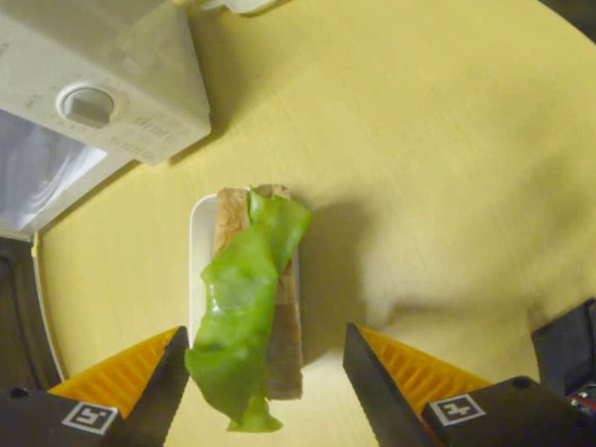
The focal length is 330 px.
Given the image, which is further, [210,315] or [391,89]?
[391,89]

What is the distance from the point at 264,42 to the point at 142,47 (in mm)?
141

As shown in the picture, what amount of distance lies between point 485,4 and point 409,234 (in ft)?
0.919

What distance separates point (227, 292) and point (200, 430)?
0.233m

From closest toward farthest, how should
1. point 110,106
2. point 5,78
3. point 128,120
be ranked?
point 5,78 → point 110,106 → point 128,120

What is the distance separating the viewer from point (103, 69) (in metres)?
0.159

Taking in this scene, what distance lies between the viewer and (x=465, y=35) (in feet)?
0.692

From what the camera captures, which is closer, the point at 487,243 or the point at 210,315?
the point at 210,315

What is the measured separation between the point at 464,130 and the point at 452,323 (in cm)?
15.5

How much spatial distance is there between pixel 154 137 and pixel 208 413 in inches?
11.47

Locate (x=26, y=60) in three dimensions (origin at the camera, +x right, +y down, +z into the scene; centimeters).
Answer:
(-16.8, -11.5, 11.8)

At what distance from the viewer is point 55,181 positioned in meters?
0.335

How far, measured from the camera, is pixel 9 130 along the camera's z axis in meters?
0.368

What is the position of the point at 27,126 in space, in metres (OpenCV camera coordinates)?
(-0.475, -0.190, 0.386)

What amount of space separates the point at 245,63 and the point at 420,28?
0.187 metres

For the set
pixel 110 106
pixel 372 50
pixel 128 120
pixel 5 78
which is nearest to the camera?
pixel 5 78

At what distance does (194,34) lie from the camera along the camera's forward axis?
341 millimetres

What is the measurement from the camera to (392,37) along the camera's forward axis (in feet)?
0.780

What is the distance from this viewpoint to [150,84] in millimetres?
198

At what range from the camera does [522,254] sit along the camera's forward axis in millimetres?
177

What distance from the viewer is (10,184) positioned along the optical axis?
368mm

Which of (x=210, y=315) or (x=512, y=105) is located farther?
(x=512, y=105)

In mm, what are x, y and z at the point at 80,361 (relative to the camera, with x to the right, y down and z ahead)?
(-283, 220, 318)
